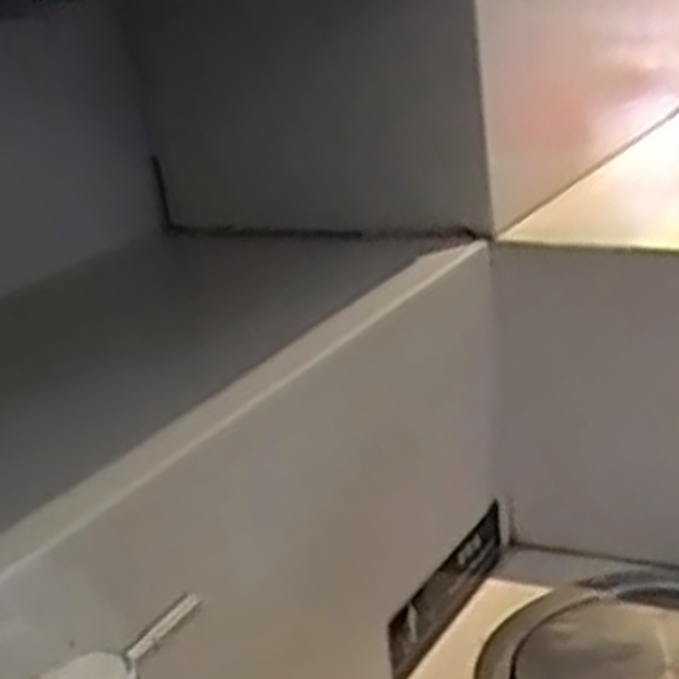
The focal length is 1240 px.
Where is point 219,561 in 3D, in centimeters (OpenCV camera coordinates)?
(-4.9, 9.0, 50.7)

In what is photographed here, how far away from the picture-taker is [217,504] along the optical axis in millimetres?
494

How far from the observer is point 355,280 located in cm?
71.2

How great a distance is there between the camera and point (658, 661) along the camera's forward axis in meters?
0.625

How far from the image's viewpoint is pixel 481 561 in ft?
2.352

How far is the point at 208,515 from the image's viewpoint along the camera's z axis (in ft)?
1.609

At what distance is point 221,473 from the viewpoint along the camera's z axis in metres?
0.492

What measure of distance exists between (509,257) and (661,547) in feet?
0.634

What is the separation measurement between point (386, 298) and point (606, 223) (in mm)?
582

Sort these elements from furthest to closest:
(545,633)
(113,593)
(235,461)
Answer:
(545,633) > (235,461) > (113,593)

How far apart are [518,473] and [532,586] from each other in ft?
0.225

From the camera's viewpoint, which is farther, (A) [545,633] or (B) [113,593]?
(A) [545,633]

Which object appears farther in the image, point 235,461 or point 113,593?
point 235,461

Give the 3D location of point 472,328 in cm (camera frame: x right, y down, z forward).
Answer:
(7.1, -0.6, 66.0)

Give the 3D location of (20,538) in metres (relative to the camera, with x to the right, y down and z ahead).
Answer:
(-0.105, 0.067, 0.422)

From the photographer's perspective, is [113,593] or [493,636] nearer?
[113,593]

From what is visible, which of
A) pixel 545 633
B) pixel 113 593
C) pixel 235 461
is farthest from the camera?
pixel 545 633

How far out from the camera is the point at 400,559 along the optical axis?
0.627 meters

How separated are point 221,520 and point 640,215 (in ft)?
2.452

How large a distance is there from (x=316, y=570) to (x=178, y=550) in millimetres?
109

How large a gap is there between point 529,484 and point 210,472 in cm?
27.7

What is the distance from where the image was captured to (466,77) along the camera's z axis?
903 millimetres

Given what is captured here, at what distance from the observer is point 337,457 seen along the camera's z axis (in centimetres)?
56.9
